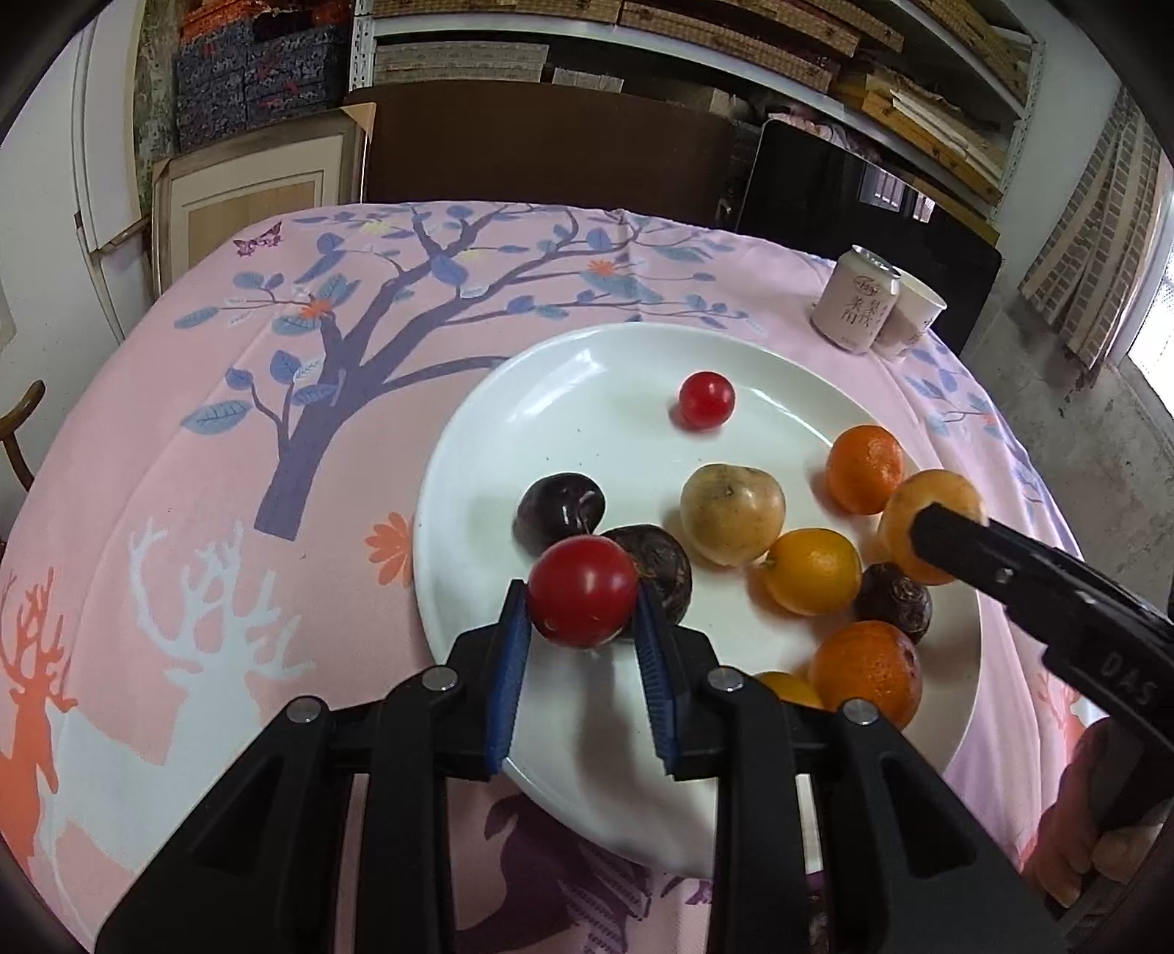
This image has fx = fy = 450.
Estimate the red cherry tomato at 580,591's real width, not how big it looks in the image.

0.028 m

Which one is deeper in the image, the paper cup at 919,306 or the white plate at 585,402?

the paper cup

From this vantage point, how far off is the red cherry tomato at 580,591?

0.106 m

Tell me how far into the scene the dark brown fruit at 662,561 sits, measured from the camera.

0.146 m

